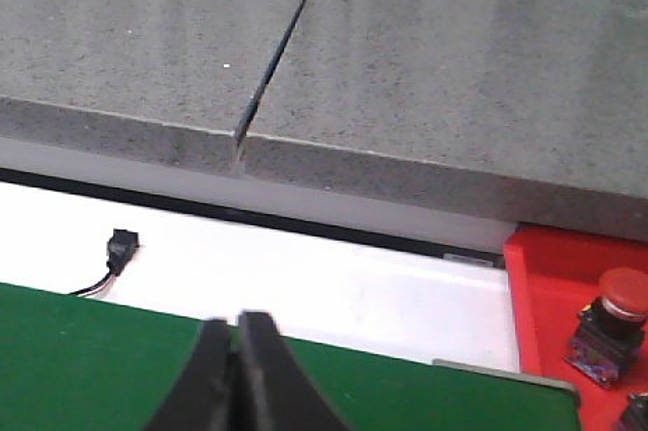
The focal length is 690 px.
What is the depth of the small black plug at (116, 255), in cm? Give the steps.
Real size ≈ 3.5 cm
Edges: (110, 269), (129, 231)
Size in pixels = √((129 - 110)² + (269 - 231)²) = 42 px
Distance from the camera = focal length · real size / size in pixels = 690 · 3.5 / 42 = 57.5 cm
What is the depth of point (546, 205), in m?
0.499
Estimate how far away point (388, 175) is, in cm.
51.7
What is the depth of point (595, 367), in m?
0.456
